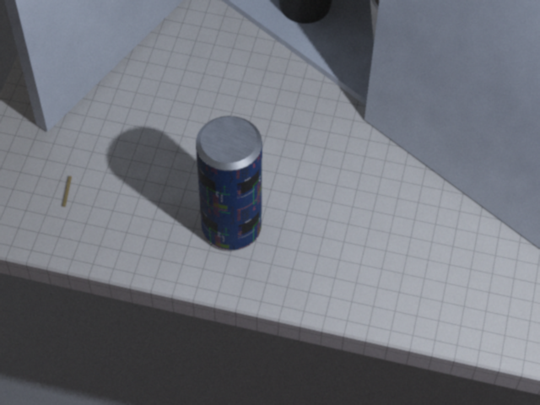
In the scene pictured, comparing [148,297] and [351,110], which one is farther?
[351,110]

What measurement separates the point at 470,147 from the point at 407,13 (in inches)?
5.30

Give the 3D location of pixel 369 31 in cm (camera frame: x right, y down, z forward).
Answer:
(9.8, -16.7, 120.0)

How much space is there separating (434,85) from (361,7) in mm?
213

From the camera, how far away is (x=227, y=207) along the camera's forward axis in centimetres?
101.2

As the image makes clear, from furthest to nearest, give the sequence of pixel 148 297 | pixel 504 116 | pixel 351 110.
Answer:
pixel 351 110 > pixel 148 297 > pixel 504 116

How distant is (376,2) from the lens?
1146mm

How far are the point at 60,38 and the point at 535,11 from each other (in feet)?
1.375

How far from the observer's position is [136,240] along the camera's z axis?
108.0 centimetres

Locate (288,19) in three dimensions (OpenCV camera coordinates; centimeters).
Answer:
(1.9, -17.9, 120.7)

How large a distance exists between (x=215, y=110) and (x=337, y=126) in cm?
11.5

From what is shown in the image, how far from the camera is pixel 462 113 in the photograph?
102.8cm

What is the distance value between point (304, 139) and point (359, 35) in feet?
0.430

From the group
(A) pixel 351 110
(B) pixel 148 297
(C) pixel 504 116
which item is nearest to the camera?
(C) pixel 504 116

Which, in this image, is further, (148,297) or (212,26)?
(212,26)

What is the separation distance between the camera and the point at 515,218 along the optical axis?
42.30 inches

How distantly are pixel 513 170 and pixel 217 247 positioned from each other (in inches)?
10.32

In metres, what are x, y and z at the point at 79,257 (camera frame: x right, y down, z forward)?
(-0.166, 0.048, 1.070)

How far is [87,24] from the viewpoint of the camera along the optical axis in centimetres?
109.8

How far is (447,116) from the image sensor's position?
104.8 cm

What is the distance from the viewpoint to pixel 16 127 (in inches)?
45.05

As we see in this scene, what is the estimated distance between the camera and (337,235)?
3.559 feet

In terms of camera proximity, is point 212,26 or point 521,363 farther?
point 212,26
